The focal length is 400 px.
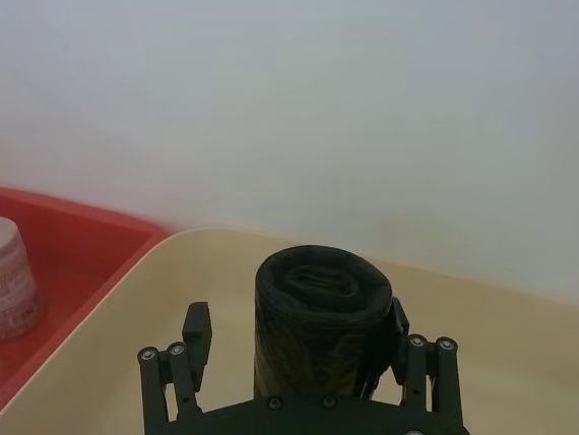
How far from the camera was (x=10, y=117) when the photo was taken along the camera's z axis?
0.310 meters

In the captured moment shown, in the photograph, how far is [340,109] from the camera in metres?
0.246

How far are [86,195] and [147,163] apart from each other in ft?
0.243

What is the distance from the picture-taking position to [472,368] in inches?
11.55

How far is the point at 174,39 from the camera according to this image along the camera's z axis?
9.75 inches

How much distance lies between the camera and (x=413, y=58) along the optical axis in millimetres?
221

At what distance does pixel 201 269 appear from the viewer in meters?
0.310

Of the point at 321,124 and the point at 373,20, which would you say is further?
the point at 321,124

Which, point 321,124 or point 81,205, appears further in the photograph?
point 81,205

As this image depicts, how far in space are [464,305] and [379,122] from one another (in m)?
0.145

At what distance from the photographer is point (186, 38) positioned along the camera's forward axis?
0.246 meters

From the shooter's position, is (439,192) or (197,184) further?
(197,184)

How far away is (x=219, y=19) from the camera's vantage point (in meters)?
0.235

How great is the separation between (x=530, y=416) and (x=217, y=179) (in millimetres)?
272

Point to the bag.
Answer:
[321, 316]

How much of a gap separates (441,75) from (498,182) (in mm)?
75

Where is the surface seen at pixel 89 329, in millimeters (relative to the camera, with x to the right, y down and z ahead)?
(-112, 63, 219)

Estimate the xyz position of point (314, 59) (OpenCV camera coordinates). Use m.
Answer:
(0.014, -0.092, 0.234)
